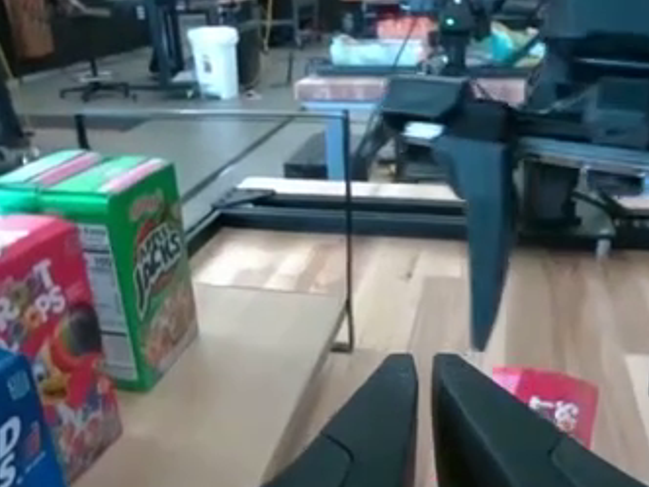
Give me the range from the camera to the surface at (2, 8).
~16.8 feet

Is the surface at (249, 8) more than 30 feet from where the picture was taken? True or false?
false

What distance separates the surface at (100, 442) from the camera?
~1.1 feet

Using depth, how far is the surface at (249, 8) from the surface at (278, 133)?
~4.9 feet

Please tell me the depth of the surface at (370, 370) as seen from the camera.
~1.5 feet

